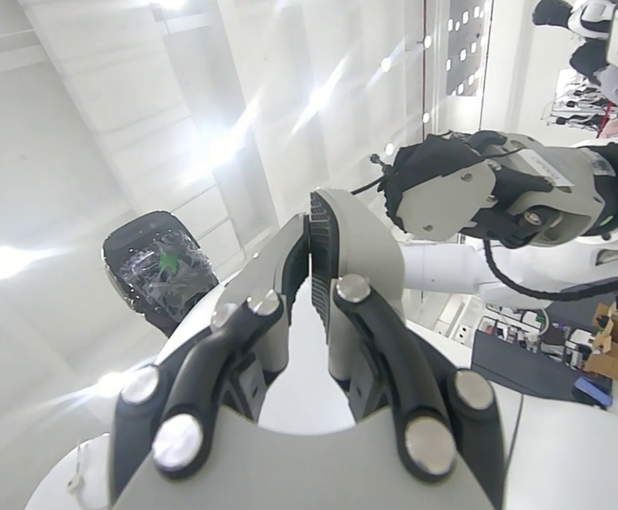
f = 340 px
the surface at (317,118) depth value ... 4.49 metres
spatial distance the surface at (434,99) to the surface at (78,262) ... 6.34 metres
dist the surface at (317,118) to the surface at (341,104) ... 0.56 metres
the surface at (25,128) / the surface at (236,400) distance ... 3.58 metres
viewer distance to the surface at (25,128) ... 2.59 metres
